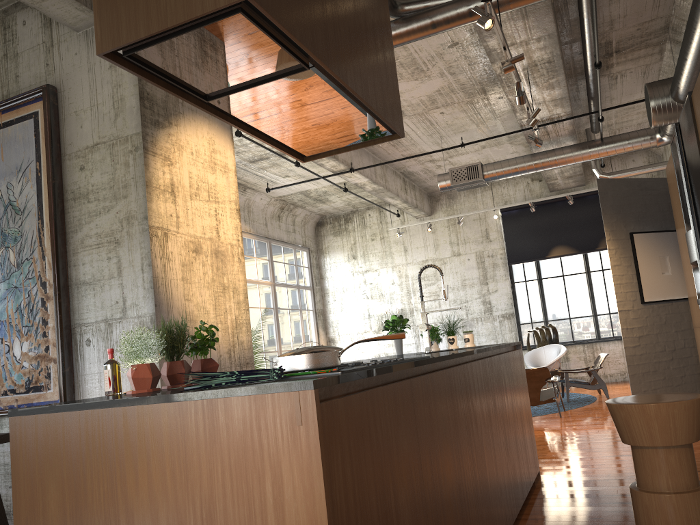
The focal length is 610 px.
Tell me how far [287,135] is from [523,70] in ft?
18.2

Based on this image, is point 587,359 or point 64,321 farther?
point 587,359

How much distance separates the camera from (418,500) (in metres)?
2.39

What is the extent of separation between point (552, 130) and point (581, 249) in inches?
196

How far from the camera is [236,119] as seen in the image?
3.02 meters

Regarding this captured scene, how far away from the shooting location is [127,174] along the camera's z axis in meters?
5.50

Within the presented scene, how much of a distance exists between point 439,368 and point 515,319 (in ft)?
40.4

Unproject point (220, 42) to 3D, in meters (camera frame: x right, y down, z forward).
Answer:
(-0.48, -0.90, 2.27)

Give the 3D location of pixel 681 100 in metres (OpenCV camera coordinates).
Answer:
(4.49, -2.46, 8.22)

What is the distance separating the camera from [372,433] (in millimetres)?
2068

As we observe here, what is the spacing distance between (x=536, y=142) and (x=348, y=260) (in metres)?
9.67

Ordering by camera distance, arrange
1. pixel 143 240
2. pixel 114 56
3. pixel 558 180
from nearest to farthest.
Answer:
pixel 114 56 < pixel 143 240 < pixel 558 180

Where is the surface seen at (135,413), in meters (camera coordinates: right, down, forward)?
(-0.70, 0.43, 1.97)

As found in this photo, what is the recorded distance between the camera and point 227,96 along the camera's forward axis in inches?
107

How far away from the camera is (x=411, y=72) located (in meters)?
8.83

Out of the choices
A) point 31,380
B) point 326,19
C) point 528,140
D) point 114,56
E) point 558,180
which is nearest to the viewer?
point 114,56

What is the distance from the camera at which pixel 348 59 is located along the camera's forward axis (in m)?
2.76

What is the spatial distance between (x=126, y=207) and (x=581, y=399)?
9.03 meters

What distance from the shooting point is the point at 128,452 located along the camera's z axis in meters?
1.97

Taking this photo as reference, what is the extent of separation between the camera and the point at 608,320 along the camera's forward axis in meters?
14.2

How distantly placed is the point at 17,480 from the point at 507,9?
529 cm

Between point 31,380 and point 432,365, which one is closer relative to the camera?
point 432,365

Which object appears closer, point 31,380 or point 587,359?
point 31,380
